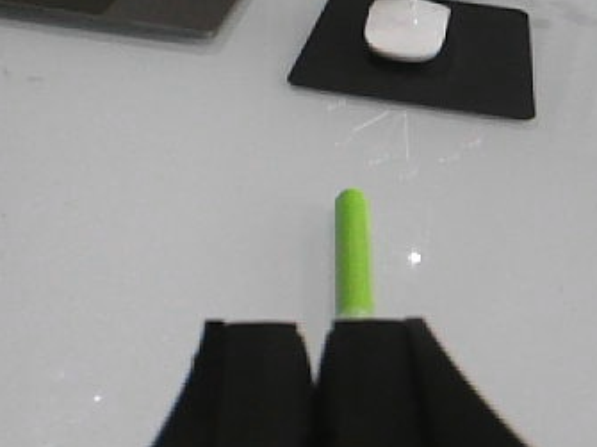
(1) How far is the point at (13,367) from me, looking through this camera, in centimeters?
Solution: Somewhere near 35.0 cm.
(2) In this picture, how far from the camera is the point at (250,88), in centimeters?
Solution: Estimated at 57.0 cm.
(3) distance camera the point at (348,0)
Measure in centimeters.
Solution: 71.6 cm or so.
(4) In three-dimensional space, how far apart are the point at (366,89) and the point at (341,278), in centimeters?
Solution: Around 20.8 cm.
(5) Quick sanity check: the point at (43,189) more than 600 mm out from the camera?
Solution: no
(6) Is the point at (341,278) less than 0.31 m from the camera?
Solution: no
